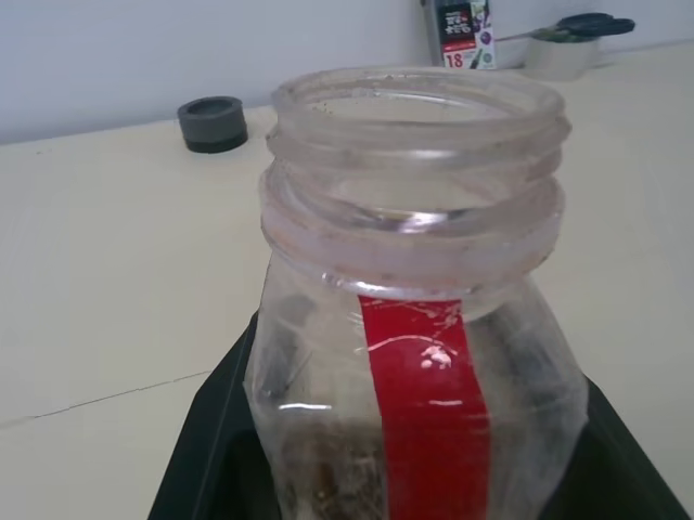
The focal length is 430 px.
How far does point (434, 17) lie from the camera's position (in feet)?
1.684

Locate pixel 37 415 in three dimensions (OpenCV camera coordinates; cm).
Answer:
(-15.3, 7.6, 20.8)

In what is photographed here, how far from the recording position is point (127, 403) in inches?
8.32

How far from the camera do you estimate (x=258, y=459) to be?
6.3 cm

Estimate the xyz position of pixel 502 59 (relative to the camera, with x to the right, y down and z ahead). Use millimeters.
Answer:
(225, -297, 625)

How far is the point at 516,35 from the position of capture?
619 mm

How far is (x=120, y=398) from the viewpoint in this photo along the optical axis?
0.702 ft

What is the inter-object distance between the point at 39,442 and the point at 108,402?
0.104 ft

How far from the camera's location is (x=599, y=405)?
7.2 cm

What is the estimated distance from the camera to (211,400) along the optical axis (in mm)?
68

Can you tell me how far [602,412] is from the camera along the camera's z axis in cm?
7.1

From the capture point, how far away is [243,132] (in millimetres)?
455

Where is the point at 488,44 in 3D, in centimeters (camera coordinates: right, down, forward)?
(17.3, -26.9, 52.9)
